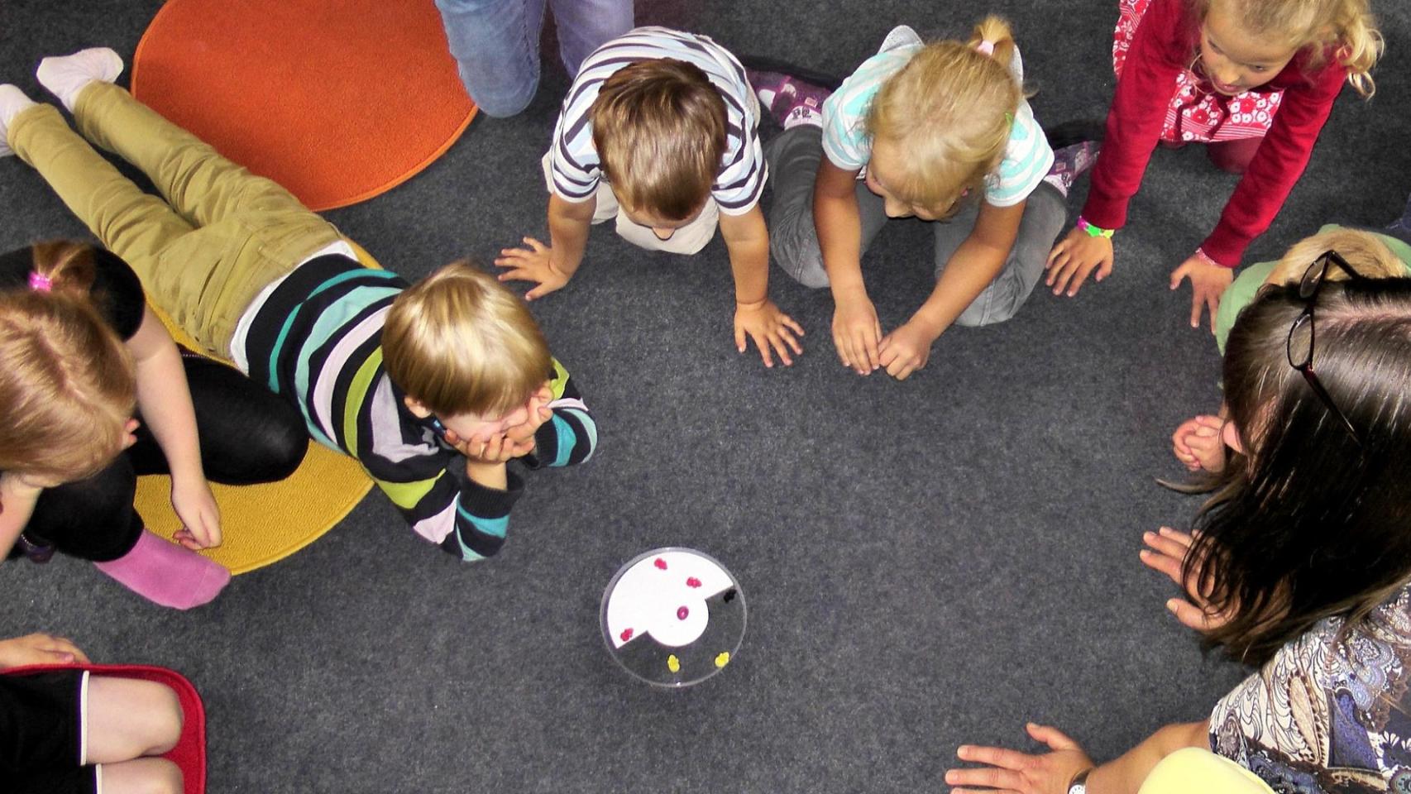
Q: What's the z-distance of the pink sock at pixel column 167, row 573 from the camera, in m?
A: About 1.623 meters
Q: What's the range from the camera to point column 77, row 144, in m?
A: About 1.777 meters
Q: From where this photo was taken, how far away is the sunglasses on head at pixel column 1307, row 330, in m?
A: About 1.174 meters
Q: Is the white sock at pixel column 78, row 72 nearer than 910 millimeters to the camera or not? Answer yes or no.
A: No
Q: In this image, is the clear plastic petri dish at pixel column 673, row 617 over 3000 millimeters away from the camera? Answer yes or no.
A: No
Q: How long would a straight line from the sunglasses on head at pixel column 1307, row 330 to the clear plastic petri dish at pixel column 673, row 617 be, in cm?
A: About 77.7 centimeters
